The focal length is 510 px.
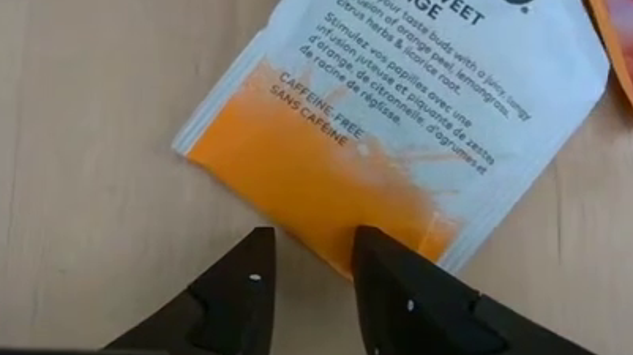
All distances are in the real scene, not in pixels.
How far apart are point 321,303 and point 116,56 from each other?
6.6cm

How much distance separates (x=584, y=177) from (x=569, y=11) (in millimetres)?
36

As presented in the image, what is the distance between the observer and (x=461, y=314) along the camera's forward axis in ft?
0.231

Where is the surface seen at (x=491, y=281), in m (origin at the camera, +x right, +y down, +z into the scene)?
(0.036, 0.022, 0.112)

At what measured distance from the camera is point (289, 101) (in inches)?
4.03

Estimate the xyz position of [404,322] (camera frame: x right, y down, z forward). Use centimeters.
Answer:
(1.3, 2.1, 7.8)

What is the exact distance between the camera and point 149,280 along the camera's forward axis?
0.095 meters

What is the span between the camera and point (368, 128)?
0.104 metres

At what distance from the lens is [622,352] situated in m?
0.116

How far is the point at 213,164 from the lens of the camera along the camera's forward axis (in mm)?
101

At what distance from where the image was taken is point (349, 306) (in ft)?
0.349

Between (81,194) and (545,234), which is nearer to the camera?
(81,194)

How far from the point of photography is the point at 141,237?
9.5 centimetres

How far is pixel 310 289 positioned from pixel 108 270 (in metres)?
0.040

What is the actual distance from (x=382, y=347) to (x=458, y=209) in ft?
0.110

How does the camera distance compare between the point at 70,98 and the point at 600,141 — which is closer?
the point at 70,98

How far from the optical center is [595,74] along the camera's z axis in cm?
11.3

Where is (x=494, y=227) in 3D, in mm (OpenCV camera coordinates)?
(37, 11, 113)

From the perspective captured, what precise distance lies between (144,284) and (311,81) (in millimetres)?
51
